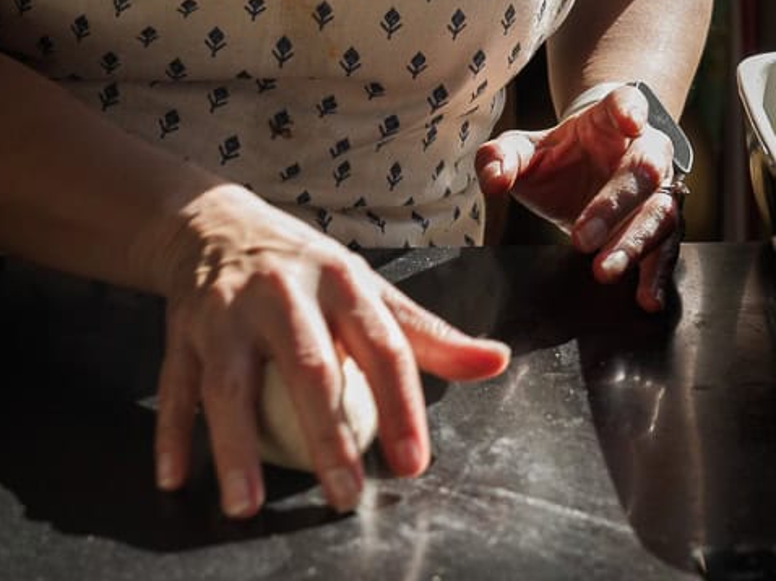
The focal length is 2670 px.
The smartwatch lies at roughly 1.231 m from the camera.
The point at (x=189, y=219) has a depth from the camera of 1.010 m.
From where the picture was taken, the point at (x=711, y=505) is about 0.938 m away.
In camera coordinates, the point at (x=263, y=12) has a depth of 1.220 m.
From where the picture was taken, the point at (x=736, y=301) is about 1.098 m away.
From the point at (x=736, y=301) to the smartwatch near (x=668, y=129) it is 0.150 m.
